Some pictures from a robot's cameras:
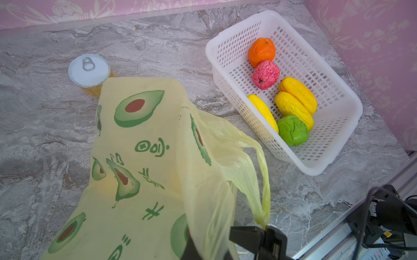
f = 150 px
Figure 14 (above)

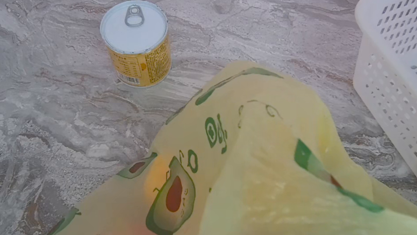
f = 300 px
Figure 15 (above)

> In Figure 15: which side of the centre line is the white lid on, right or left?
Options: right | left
left
